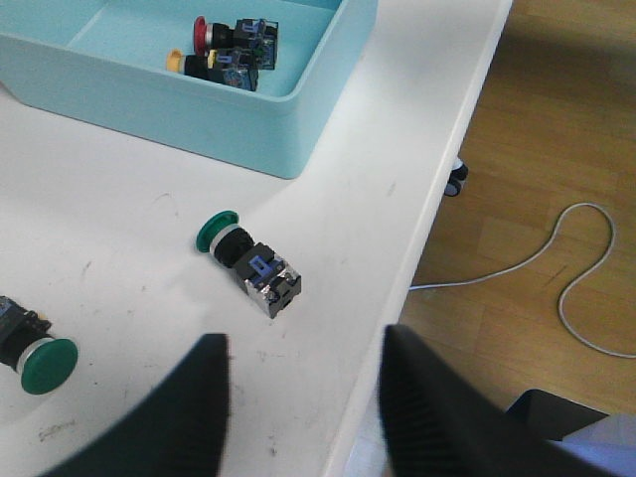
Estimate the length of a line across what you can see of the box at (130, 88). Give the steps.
Physical size ≈ 29.9 cm
Edges: (8, 88), (341, 88)
Apparent size = 341 − 8 = 333 px
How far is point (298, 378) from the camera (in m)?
0.323
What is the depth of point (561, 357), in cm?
109.5
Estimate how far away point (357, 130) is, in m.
0.427
